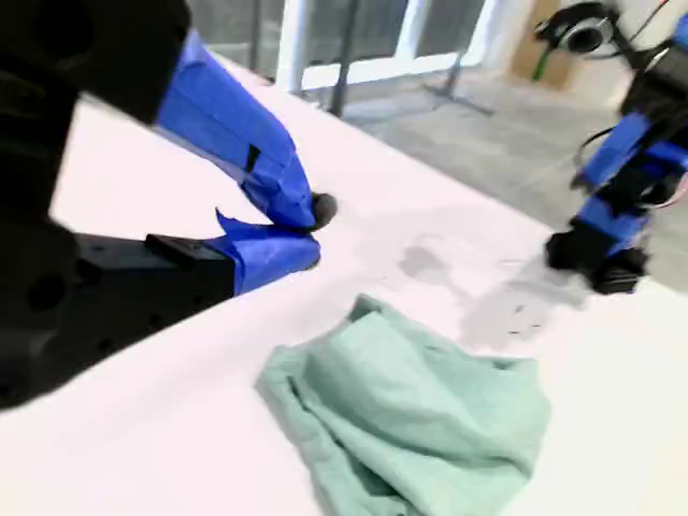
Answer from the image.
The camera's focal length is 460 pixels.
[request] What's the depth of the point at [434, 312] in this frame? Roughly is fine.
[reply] 0.29 metres
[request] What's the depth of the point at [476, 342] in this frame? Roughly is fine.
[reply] 0.27 metres
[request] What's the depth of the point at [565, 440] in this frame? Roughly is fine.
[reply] 0.23 metres
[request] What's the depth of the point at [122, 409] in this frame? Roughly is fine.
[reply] 0.21 metres
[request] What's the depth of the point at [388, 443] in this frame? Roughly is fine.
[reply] 0.20 metres
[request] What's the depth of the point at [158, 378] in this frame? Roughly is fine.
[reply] 0.22 metres
